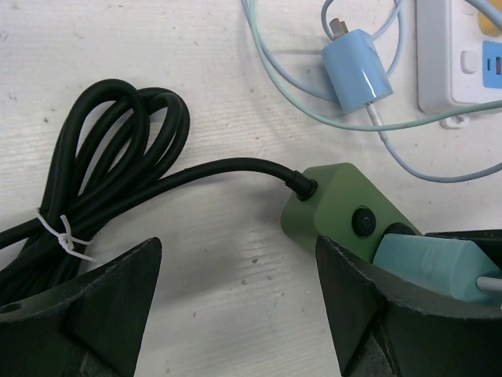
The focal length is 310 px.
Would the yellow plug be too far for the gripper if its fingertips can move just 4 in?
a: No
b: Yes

b

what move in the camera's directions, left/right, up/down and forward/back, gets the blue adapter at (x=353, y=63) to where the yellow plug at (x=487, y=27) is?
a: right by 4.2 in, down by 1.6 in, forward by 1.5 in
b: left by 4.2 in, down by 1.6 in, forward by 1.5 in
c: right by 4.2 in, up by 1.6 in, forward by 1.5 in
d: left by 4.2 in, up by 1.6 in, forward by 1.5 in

c

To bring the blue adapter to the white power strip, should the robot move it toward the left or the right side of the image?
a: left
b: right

b

